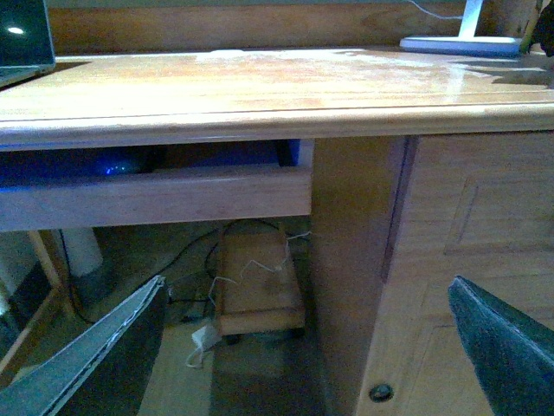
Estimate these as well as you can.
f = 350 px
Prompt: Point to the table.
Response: 260,87

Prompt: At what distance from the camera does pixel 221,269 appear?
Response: 107.9cm

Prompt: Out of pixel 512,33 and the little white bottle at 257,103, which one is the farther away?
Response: I can't answer that: there isn't a little white bottle in the photo.

